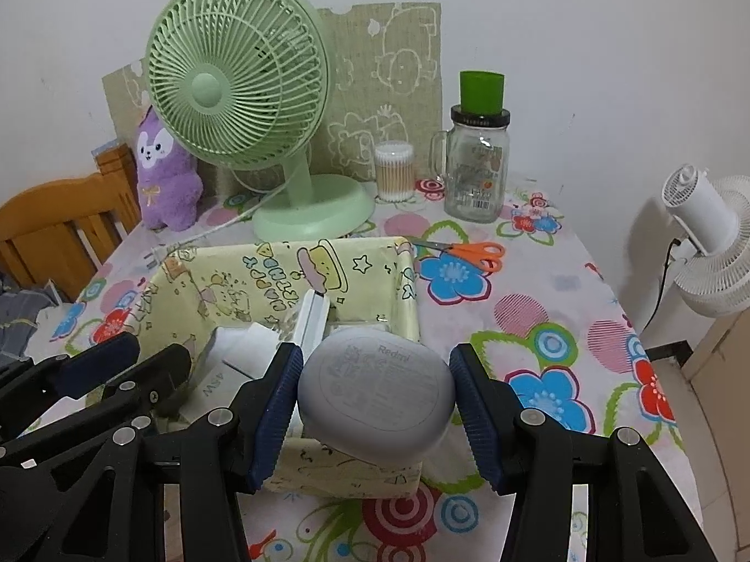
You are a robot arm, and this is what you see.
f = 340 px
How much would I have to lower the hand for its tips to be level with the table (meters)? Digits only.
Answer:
0.123
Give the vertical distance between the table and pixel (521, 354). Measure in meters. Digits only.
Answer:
0.000
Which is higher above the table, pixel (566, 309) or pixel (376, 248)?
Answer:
pixel (376, 248)
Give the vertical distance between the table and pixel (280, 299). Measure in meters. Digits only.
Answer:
0.049
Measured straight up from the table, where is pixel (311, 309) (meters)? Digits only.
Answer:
0.065
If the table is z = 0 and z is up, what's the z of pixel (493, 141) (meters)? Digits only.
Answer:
0.110
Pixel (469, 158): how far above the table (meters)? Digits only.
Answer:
0.087
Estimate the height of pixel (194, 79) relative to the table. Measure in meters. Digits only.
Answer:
0.223
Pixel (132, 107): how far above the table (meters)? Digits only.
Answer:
0.206
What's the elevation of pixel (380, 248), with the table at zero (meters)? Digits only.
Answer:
0.092
